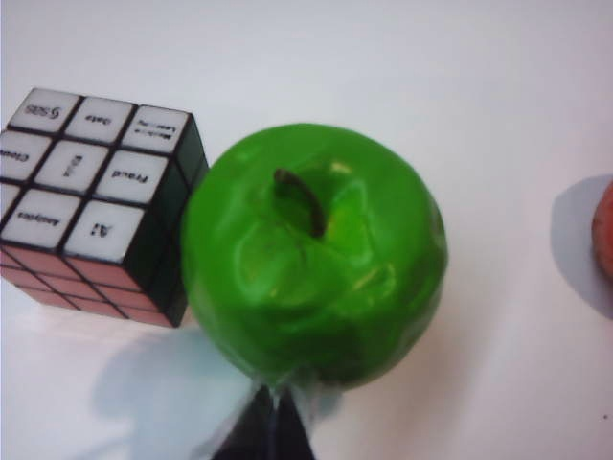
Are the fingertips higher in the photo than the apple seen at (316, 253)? No.
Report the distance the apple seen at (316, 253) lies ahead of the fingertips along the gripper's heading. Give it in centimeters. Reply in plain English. The gripper's remaining advance to be level with the apple seen at (316, 253) is 2.5 centimetres.
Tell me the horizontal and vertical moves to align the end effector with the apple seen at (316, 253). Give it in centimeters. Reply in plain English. Aiming the tool tip at the apple seen at (316, 253) without moving forward requires 0.9 centimetres to the right and 2.3 centimetres up.
